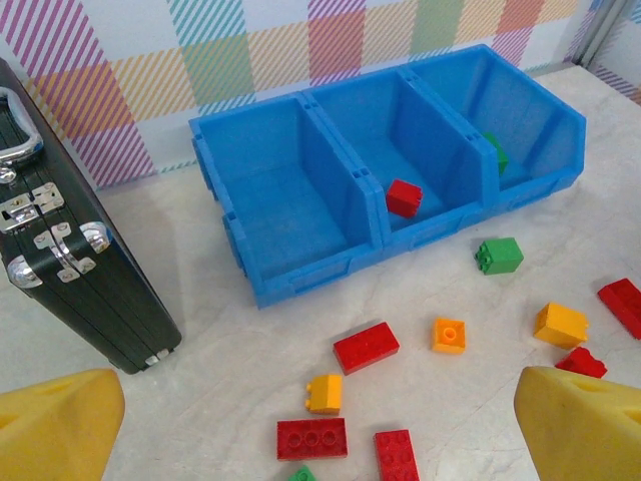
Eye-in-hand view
side shift to align with the yellow brick located at (x=562, y=326) (metres) = right 0.262
approach-axis distance from the fingertips to the green brick located at (x=499, y=256) (metres) = 0.340
the yellow brick located at (x=562, y=326) approach depth from the jaw tips (metres) = 0.263
fingertips to the red lego located at (x=357, y=351) along approach axis (metres) = 0.250
the red lego located at (x=357, y=351) left-right offset from the gripper axis (metres) = right 0.044
